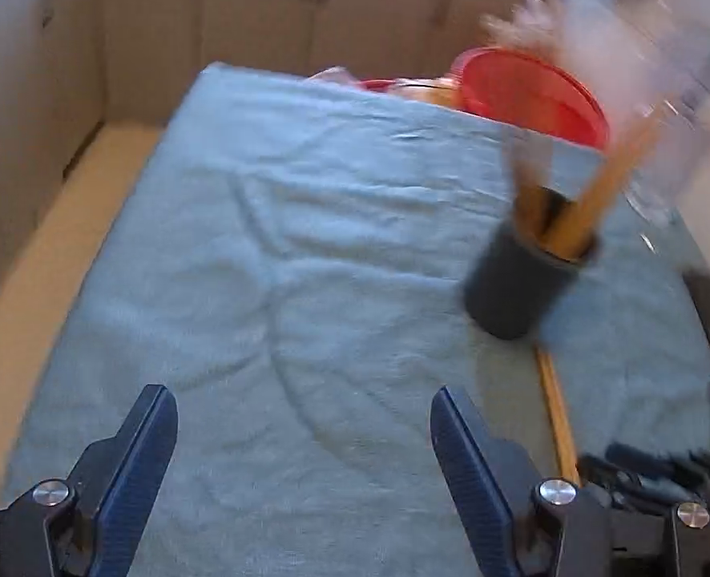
What's the distance to the spot at (158, 70) from the camera position? (Unit: centimetres)

146.9

Need depth of the spot at (199, 293) from the camera. (Unit: centimetres)

35.5

Estimate how far from the lens the spot at (519, 172) is. (Unit: centimetres)

31.9

The spot at (468, 61) nearer to the lens than the spot at (147, 203)?

no

Please tell me the depth of the spot at (478, 385) as seen from the camera. (Unit: centimetres)

35.8

